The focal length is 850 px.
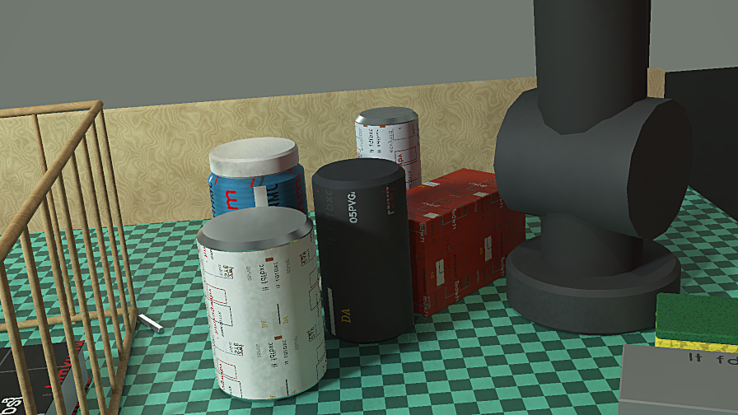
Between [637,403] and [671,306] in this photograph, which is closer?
[637,403]

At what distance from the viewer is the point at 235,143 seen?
0.658m

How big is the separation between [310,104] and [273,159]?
0.357 metres

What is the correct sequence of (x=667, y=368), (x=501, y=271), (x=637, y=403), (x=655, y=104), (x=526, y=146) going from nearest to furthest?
1. (x=637, y=403)
2. (x=667, y=368)
3. (x=655, y=104)
4. (x=526, y=146)
5. (x=501, y=271)

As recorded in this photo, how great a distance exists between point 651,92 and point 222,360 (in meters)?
0.642

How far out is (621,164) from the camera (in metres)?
0.552

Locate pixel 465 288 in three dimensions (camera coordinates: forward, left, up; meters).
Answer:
(0.672, -0.076, -0.064)

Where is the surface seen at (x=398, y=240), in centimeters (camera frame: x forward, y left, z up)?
(59.3, -2.0, -2.3)

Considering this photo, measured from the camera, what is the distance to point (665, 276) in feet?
1.973

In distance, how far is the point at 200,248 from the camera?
1.725 feet

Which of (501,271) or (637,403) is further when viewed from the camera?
(501,271)

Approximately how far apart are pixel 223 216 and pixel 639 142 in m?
0.274

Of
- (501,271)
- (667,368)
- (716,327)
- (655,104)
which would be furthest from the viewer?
(501,271)

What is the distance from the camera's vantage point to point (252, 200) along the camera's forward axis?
2.026 feet

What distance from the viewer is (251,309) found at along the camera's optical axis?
519 mm

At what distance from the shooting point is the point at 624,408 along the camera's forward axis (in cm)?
39.8

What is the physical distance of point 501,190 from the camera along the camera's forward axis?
0.629m

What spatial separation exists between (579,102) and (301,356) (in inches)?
9.74

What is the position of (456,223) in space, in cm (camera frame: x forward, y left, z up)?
(64.8, -6.7, -1.2)

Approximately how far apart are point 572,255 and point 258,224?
0.228 m

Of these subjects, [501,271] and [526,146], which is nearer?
[526,146]

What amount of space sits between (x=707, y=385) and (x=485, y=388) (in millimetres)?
166

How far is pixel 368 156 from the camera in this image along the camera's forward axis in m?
0.702
